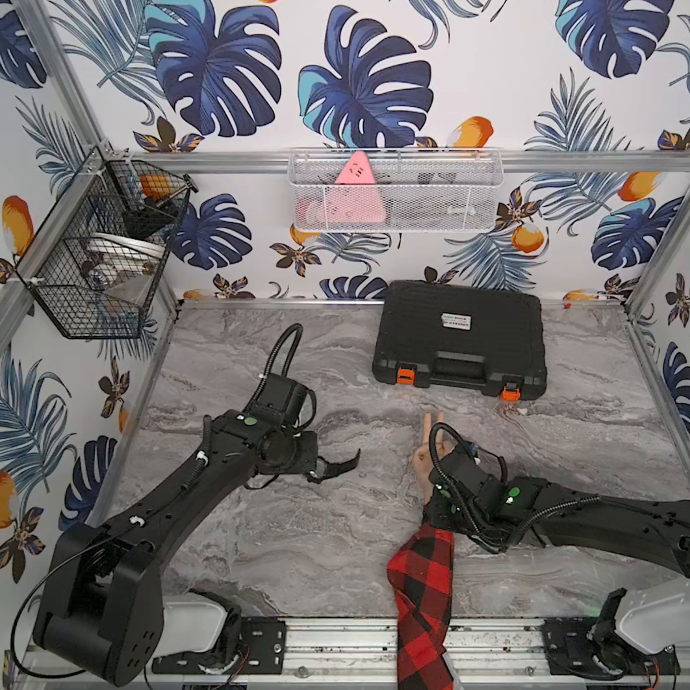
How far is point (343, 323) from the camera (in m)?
1.202
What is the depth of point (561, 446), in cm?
99.3
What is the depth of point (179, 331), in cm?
119.2
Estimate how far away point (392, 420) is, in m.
1.028
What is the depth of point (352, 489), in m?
0.930
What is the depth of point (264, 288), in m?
1.264
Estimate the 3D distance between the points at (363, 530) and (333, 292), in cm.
63.1
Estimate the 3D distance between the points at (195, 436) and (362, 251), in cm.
56.4
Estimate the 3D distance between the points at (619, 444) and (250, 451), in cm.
77.1
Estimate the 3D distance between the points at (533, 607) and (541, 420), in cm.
37.0
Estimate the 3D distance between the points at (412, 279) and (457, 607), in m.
0.748
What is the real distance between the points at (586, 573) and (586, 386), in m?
0.409
